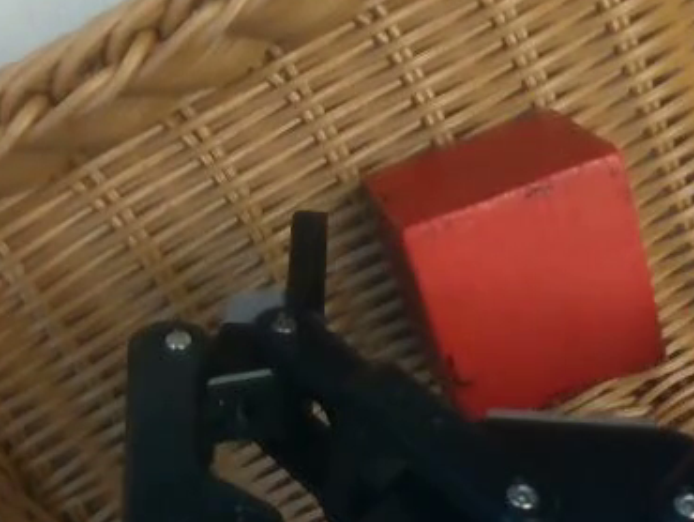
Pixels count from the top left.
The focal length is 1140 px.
The physical width of the cube comes out to 5.1 cm.
Judging by eye, the basket is 22.2 cm from the camera.
